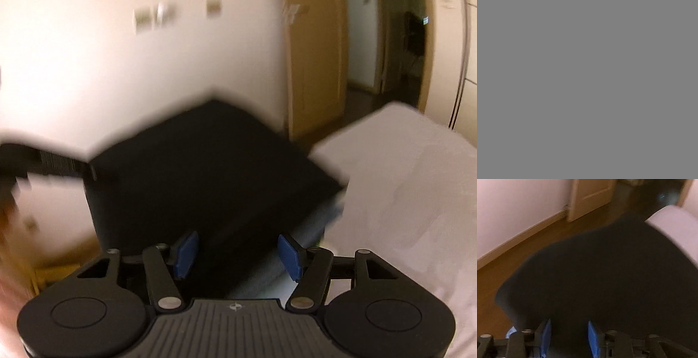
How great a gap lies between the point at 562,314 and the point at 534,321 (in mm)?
22

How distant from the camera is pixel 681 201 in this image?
1.748 meters

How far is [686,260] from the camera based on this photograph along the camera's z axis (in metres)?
0.216

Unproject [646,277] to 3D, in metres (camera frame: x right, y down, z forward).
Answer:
(0.059, 0.008, 0.178)

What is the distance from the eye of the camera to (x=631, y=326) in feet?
0.481

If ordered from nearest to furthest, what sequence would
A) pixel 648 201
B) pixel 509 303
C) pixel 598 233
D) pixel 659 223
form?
pixel 509 303
pixel 598 233
pixel 659 223
pixel 648 201

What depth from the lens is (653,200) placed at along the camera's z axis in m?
2.650

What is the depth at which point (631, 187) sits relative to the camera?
9.200 feet

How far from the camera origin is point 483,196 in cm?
88.3

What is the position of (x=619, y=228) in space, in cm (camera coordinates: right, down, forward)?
(3.7, -4.7, 21.3)

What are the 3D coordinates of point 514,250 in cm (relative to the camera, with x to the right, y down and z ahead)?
(-55.6, -14.1, 135.2)

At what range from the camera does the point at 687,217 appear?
986 mm

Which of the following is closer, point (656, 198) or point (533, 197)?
point (533, 197)

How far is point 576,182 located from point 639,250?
1.443m

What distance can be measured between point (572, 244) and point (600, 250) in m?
0.029

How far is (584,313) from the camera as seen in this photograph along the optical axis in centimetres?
14.3

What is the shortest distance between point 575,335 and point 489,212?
3.610 ft

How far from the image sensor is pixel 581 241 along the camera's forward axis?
0.621ft

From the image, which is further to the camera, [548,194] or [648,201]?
[648,201]

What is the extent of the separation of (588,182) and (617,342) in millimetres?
1712

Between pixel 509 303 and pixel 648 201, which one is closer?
pixel 509 303

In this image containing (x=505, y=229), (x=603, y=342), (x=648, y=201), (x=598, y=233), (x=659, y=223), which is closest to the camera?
(x=603, y=342)

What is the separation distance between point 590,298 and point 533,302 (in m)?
0.046
